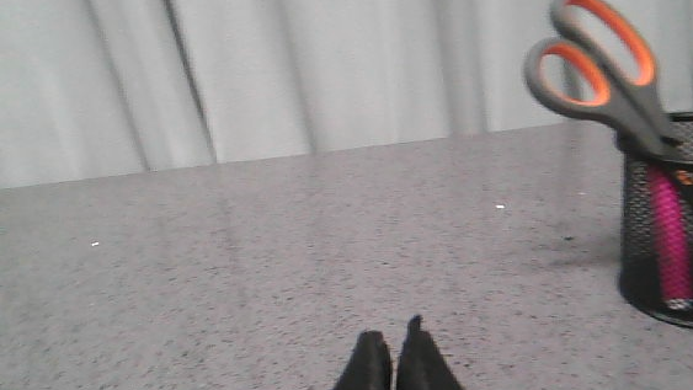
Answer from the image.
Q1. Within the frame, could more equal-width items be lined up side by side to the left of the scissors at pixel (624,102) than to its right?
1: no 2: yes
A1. 2

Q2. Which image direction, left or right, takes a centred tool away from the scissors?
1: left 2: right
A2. 1

